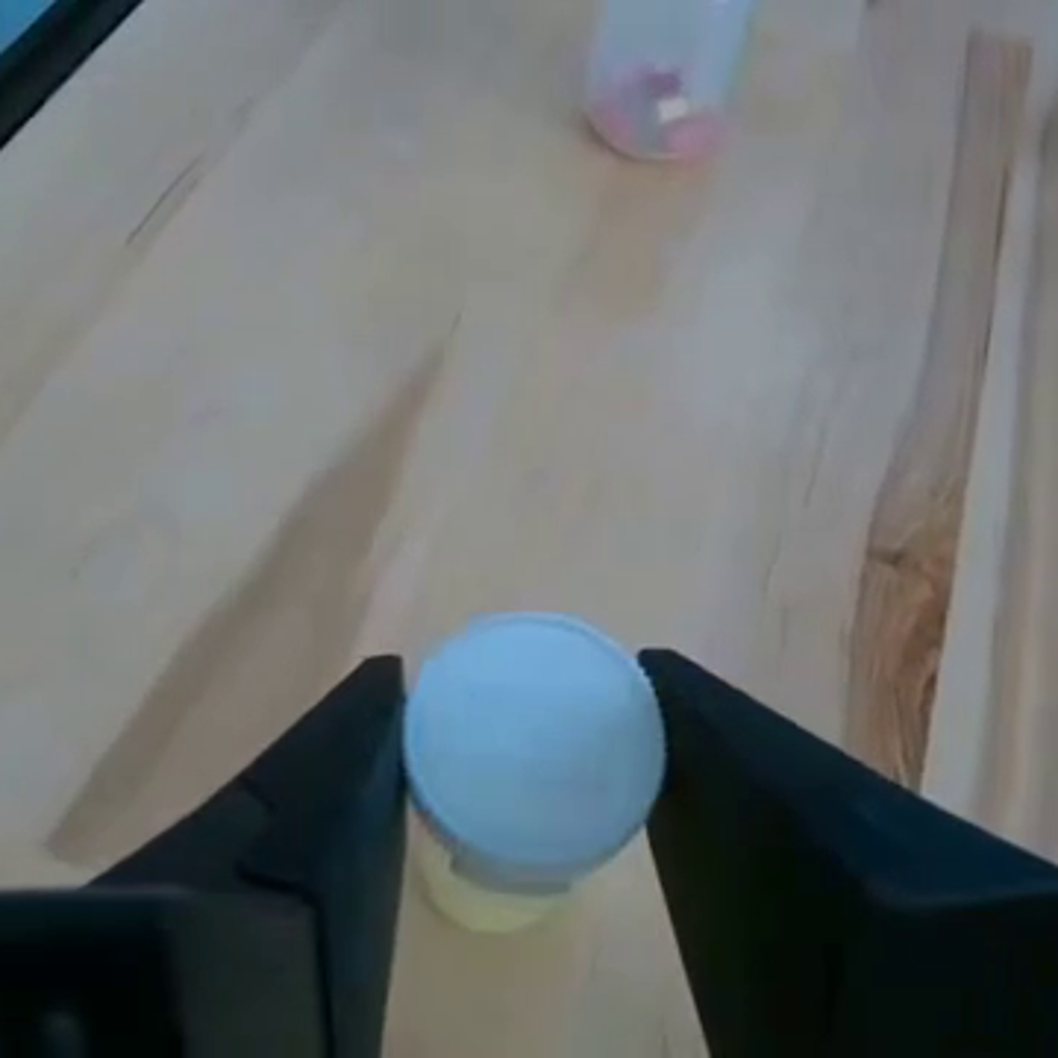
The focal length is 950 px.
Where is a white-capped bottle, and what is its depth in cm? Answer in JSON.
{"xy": [665, 48], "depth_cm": 20.5}
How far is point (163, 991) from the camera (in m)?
0.036
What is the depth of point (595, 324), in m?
0.199
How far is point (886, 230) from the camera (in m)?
0.213
